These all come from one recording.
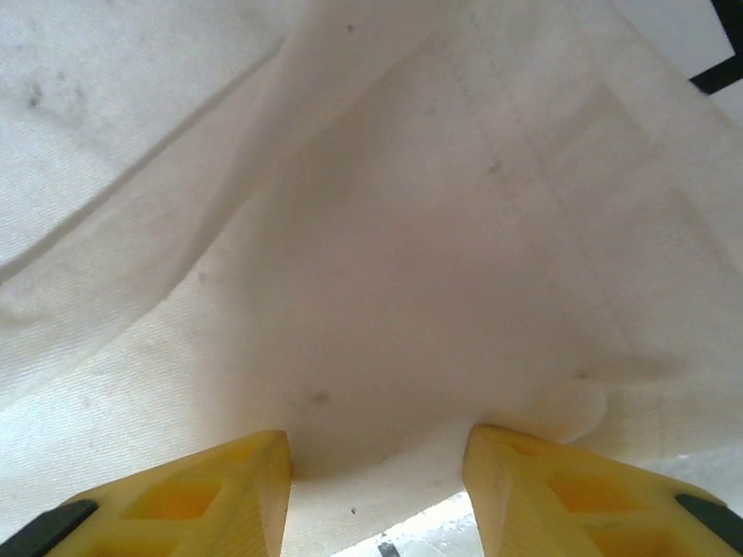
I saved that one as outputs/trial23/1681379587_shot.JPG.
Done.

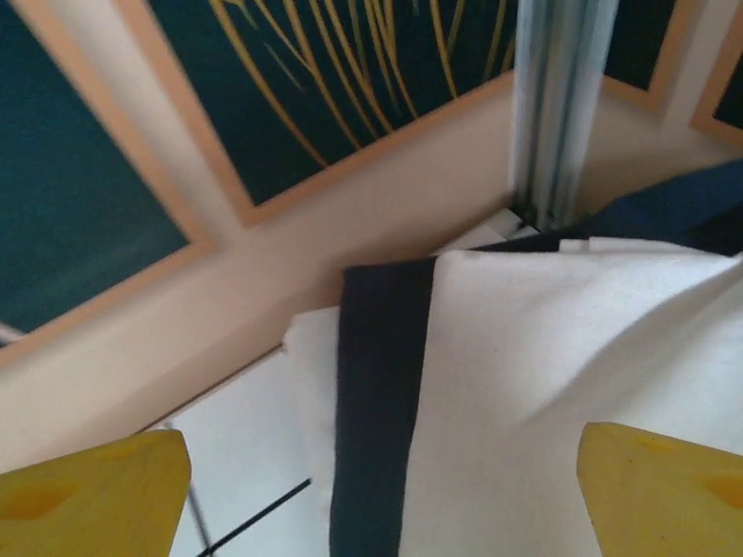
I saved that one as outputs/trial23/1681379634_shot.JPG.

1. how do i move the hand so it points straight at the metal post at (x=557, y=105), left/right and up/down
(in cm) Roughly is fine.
right 13 centimetres, then up 4 centimetres
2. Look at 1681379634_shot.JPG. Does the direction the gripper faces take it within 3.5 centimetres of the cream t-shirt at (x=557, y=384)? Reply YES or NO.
NO
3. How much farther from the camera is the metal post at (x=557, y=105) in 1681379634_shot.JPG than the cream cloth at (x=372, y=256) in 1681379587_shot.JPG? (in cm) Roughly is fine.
23 centimetres
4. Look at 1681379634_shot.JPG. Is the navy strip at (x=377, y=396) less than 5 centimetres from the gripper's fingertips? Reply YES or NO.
NO
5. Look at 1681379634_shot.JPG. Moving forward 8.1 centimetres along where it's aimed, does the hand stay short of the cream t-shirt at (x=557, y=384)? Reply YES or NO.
NO
